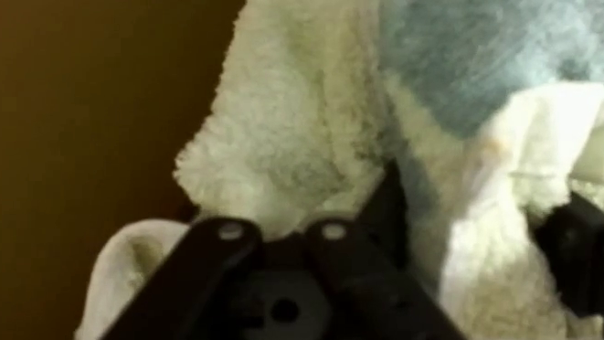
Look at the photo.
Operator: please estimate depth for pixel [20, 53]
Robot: 37.0cm
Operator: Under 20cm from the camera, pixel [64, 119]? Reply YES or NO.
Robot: NO
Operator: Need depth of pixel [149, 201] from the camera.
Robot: 39.8cm
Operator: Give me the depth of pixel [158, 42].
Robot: 37.9cm
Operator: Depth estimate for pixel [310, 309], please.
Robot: 11.4cm
